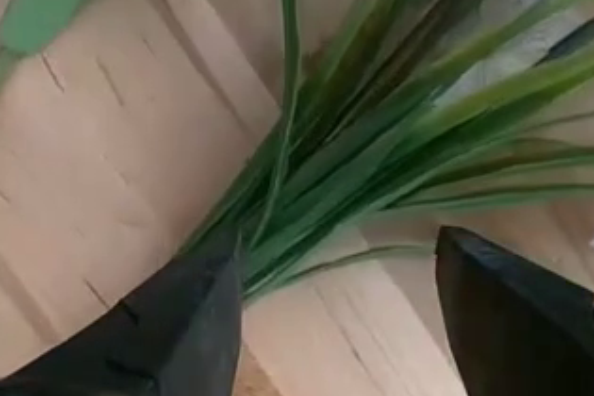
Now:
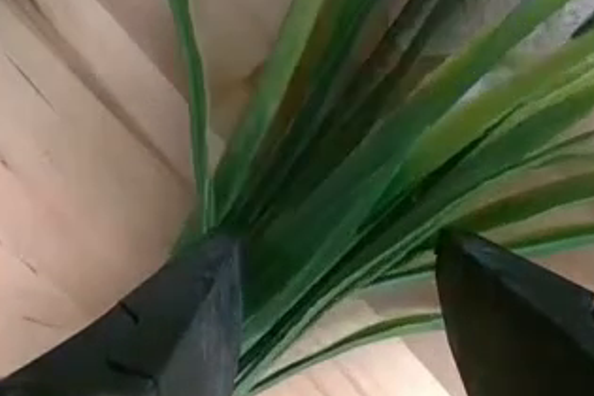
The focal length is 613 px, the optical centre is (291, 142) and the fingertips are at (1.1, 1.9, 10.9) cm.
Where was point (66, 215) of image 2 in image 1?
[158, 145]
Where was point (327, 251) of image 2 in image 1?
[339, 193]
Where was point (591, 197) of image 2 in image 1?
[535, 165]
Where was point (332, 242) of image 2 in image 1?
[345, 186]
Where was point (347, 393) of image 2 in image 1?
[340, 303]
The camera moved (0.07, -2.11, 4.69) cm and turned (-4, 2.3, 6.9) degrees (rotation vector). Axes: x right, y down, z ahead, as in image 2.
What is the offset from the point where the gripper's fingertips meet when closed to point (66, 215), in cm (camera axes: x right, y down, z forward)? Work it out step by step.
In image 1: (158, 145)
Lens distortion: small
Corrected for the turn = (158, 145) rotated by (4, -2.3, -6.9) degrees = (131, 120)
Shift in y = 120 - 215 = -95 px
Pixels from centre = 120 - 142 = -22 px
Depth = (focal length * move down - pixels from centre * move ahead) / shift = (613 * (-2.11) - (-22) * 4.69) / (-95) = (-1293.43 - (-103.18)) / (-95) = -1190.25 / (-95) = 12.5 cm
Right of the camera = (x - centre x) * depth / focal length = (66 - 291) * 12.5 / 613 = -4.6 cm
Down from the camera = (y - centre y) * depth / focal length = (215 - 142) * 12.5 / 613 = 1.5 cm
From the fingertips = (right, down, depth) - fingertips = (-4.6, 1.5, 12.5) - (1.1, 1.9, 10.9) = (-5.7, -0.4, 1.6) cm
If I closed now, would that point be between the fingertips? no
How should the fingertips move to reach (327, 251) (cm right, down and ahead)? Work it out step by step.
In image 1: (339, 193)
Lens distortion: small
Corrected for the turn = (339, 193) rotated by (4, -2.3, -6.9) degrees = (317, 145)
Shift in y = 145 - 251 = -106 px
Pixels from centre = 145 - 142 = 3 px
Depth = (focal length * move down - pixels from centre * move ahead) / shift = (613 * (-2.11) - 3 * 4.69) / (-106) = (-1293.43 - 14.07) / (-106) = -1307.5 / (-106) = 12.3 cm
Right of the camera = (x - centre x) * depth / focal length = (327 - 291) * 12.3 / 613 = 0.7 cm
Down from the camera = (y - centre y) * depth / focal length = (251 - 142) * 12.3 / 613 = 2.2 cm
From the fingertips = (right, down, depth) - fingertips = (0.7, 2.2, 12.3) - (1.1, 1.9, 10.9) = (-0.4, 0.3, 1.4) cm
If I closed now, would that point be between the fingertips? maybe
